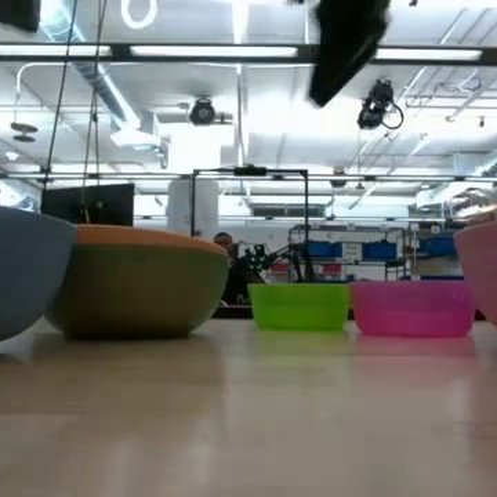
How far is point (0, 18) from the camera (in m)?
0.373
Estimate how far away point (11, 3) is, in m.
0.348
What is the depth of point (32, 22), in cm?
37.1
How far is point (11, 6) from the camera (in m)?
0.352
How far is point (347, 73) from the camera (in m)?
0.465
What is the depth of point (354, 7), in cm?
38.5
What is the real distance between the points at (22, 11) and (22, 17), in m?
0.009
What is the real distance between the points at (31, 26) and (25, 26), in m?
0.005
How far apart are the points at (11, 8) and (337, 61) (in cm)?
27.6
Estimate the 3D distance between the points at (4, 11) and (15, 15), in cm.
0.8
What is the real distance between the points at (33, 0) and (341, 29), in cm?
26.0
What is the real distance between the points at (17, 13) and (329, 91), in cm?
29.0
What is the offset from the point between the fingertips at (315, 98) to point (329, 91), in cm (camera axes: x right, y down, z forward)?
1.6, -1.1, 1.1
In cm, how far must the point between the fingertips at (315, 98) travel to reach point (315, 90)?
2.3
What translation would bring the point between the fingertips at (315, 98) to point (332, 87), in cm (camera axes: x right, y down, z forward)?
1.9, -1.5, 1.0
